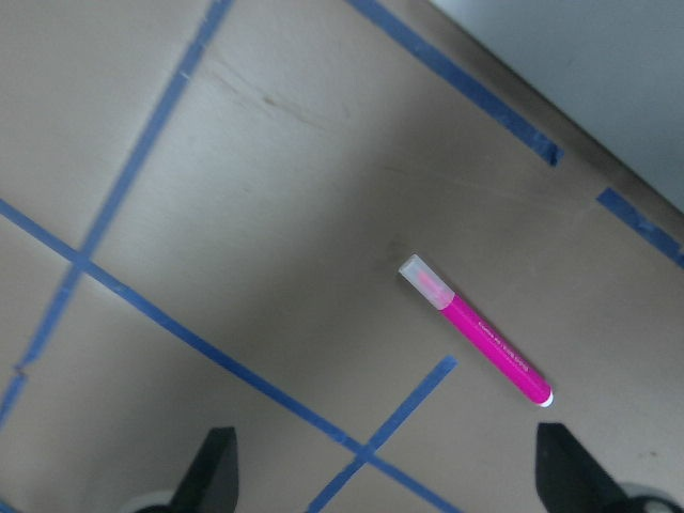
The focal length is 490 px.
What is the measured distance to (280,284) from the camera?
0.330 metres

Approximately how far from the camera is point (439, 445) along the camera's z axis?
0.353 m

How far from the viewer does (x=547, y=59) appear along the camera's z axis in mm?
264

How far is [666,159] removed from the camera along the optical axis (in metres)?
0.272

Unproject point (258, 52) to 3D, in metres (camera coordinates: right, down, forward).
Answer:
(-0.051, -0.118, 0.287)

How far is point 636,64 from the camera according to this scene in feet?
0.852

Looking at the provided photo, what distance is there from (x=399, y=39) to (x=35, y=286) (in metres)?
0.299

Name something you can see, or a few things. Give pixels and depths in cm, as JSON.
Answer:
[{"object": "pen", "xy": [479, 343], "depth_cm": 31.8}]

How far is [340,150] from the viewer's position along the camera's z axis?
0.979ft

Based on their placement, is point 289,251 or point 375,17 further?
point 289,251

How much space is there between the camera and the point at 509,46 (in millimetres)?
264

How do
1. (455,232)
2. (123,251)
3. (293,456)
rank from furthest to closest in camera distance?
(293,456), (123,251), (455,232)

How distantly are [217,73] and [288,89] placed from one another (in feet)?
0.142

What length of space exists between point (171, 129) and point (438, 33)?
0.554 feet

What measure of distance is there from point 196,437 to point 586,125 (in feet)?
1.116

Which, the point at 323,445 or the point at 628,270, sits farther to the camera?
the point at 323,445

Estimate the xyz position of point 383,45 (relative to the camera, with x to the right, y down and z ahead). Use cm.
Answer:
(2.0, -11.8, 27.8)

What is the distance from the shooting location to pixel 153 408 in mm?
372
